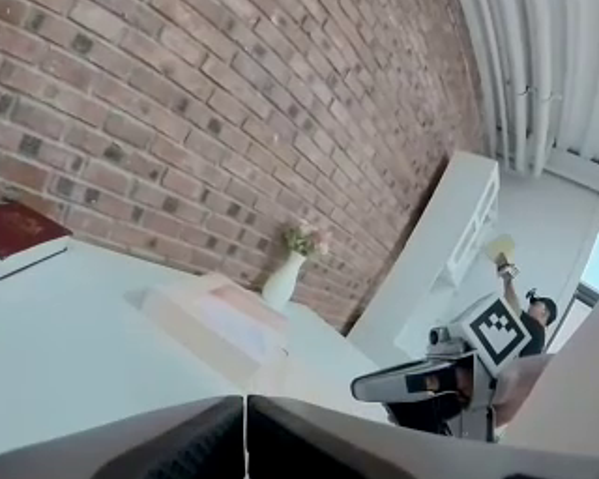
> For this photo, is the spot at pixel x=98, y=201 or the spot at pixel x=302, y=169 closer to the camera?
Of the spot at pixel x=98, y=201 and the spot at pixel x=302, y=169, the lower depth value goes to the spot at pixel x=98, y=201.
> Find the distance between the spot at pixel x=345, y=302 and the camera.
Measured from the camera, the spot at pixel x=345, y=302 is 174.1 cm away.
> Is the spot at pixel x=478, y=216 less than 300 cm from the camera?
Yes.
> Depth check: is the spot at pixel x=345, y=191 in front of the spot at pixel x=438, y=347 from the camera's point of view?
No.
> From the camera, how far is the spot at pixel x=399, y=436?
The spot at pixel x=399, y=436 has a depth from the camera of 7.3 cm.
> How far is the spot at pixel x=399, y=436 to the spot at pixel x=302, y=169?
The segment joining the spot at pixel x=399, y=436 and the spot at pixel x=302, y=169 has a length of 102.4 cm.
